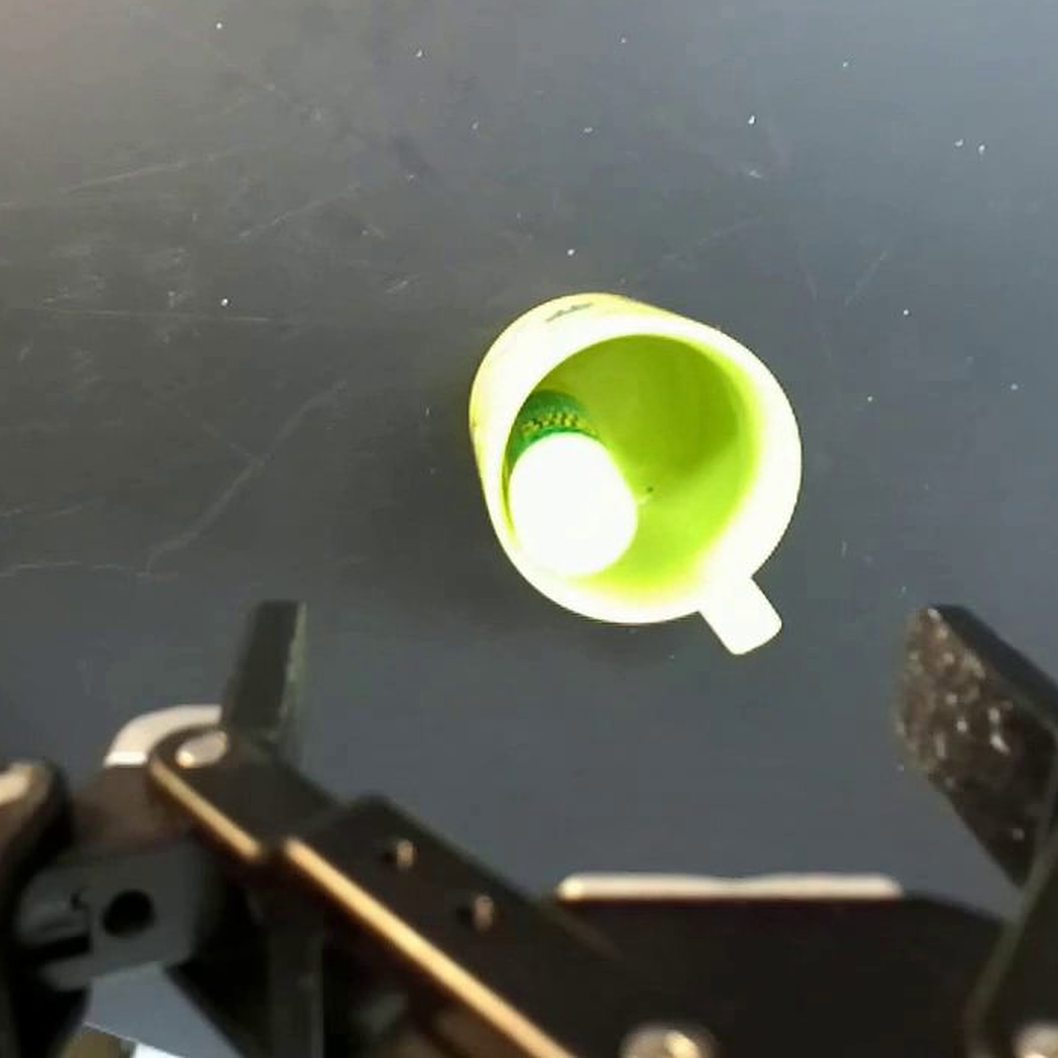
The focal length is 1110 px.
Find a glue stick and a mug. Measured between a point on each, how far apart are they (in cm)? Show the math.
Glue stick: pixel (572, 504), depth ≈ 28.3 cm
Mug: pixel (771, 520), depth ≈ 30.7 cm
Gap across the image ≈ 5.9 cm
Depth gap = 30.7 - 28.3 = 2.4 cm
Straight-line distance = √(gap across the image² + depth gap²) = √(5.9² + 2.4²) = 6.4 cm
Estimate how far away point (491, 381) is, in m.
0.352
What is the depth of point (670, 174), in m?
0.374
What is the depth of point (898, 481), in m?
0.404
